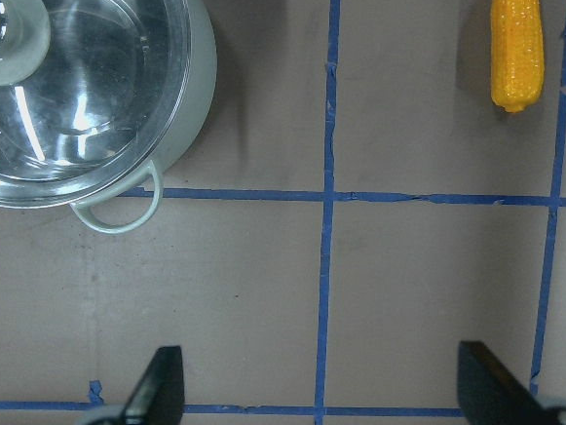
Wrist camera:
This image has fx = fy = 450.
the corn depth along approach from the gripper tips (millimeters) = 273
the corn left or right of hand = right
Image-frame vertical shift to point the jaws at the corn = up
